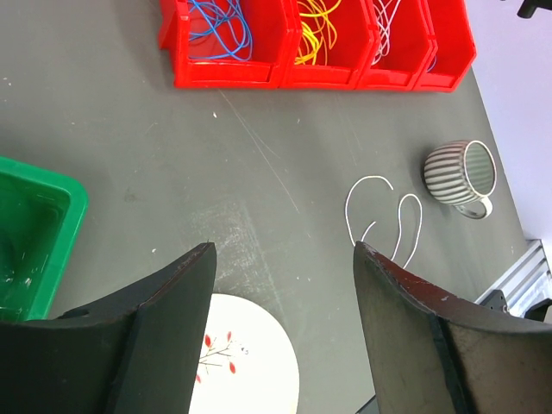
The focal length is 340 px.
Which is closest to the pincers, the green bin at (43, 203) or the red tray at (272, 28)?
It's the green bin.
How far is the ribbed grey mug from the end effector fingertips?
I estimate 43.1 centimeters.
